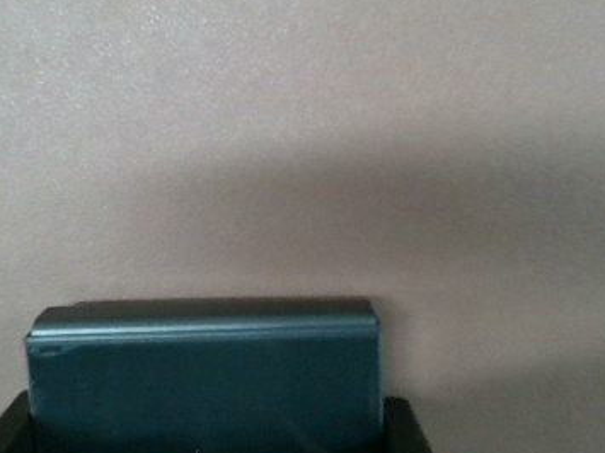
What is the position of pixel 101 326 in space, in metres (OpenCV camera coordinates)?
(-0.041, 0.020, 0.134)

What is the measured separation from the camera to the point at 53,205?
0.485 ft

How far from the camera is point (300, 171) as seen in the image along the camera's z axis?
146mm

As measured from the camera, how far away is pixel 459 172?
0.477ft

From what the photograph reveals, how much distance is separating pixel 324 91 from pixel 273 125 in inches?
0.53

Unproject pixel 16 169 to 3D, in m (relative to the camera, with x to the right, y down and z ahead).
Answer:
(-0.066, -0.013, 0.147)

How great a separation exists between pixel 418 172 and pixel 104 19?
0.077 metres

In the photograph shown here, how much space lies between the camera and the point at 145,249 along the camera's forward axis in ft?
0.490

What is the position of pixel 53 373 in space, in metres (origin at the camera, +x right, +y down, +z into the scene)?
(-0.051, 0.030, 0.134)

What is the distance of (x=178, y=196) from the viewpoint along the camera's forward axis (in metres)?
0.147

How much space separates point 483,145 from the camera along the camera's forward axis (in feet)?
0.474

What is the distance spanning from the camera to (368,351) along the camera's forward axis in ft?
0.446

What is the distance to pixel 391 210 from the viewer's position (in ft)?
0.482

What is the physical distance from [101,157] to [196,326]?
0.044 metres

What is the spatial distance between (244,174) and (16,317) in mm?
64

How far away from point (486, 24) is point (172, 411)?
10.4cm

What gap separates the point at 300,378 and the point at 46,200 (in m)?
0.070

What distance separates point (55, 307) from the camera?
5.81 inches
